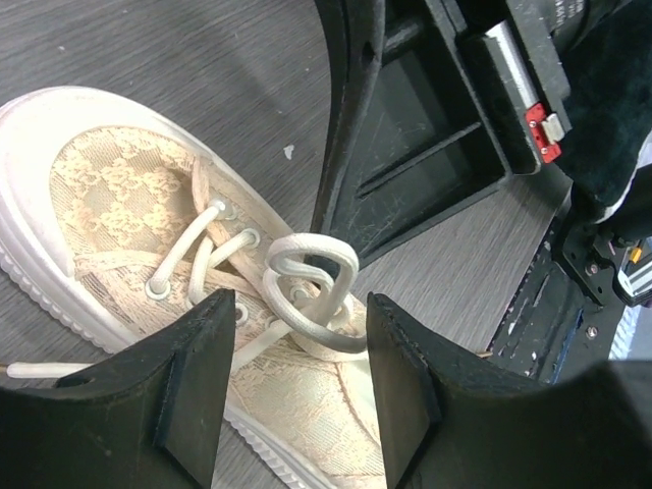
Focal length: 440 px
Q1. Depth ordering question: the point at [276, 136] in front of the point at [127, 229] relative to the camera?
A1. no

Q2. How far is the point at [127, 53] from where the picture was taken? Tell me briefly.
A2. I'd say 23.3 centimetres.

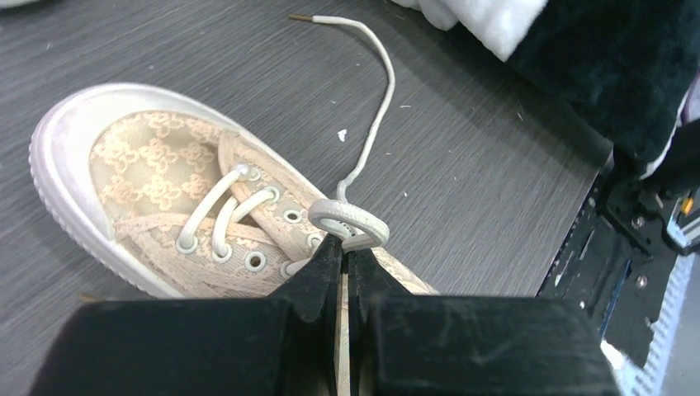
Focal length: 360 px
Q3. Depth ordering question: the point at [668, 315] in front of the point at [640, 84] relative to the camera?
A3. no

Q4. How far is the point at [365, 113] from where the picture was taken? Tell me briefly.
A4. I'd say 27.2 centimetres.

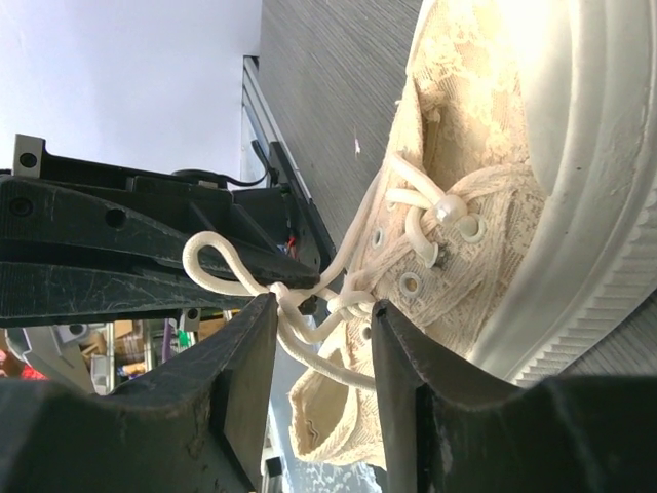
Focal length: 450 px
Q5. Depth ordering question: the point at [504, 43] in front of the point at [21, 303] relative to the camera?
A5. yes

Q6. How far is the point at [508, 250] from where the picture was taken? Tell me briefly.
A6. I'd say 12.1 centimetres.

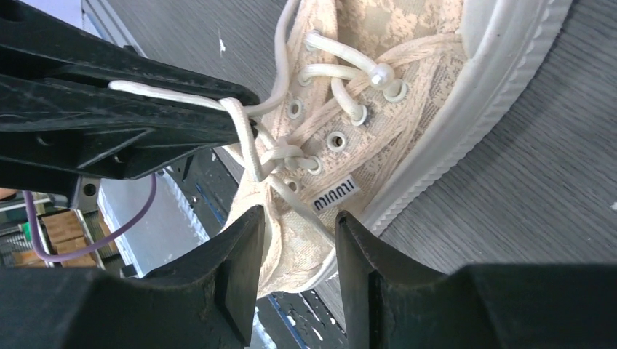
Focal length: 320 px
Q7. Depth ordering question: the point at [551, 185] in front of the point at [223, 164] relative to the camera?
A7. yes

Q8. How far is the point at [345, 245] from where the picture was taken? Tell me briefly.
A8. I'd say 11.5 centimetres.

